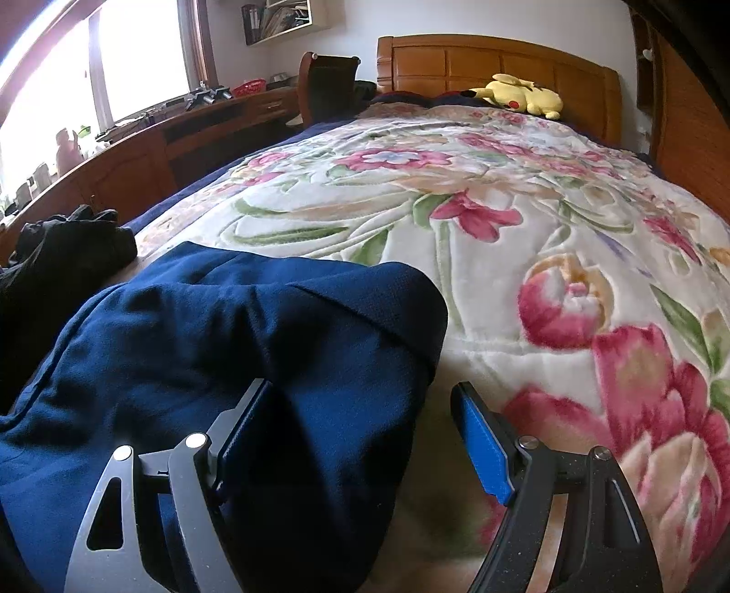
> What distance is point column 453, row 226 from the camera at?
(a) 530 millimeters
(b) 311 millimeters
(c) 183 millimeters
c
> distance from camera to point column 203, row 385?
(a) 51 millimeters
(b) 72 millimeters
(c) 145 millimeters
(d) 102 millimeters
d
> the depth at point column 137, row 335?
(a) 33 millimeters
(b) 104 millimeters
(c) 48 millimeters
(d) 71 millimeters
b
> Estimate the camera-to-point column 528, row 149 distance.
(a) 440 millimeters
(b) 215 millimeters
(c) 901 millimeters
a
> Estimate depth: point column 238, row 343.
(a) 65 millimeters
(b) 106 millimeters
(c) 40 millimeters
b
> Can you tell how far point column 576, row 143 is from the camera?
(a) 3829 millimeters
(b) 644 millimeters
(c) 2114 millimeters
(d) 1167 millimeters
b
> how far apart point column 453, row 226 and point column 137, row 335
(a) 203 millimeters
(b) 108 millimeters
a
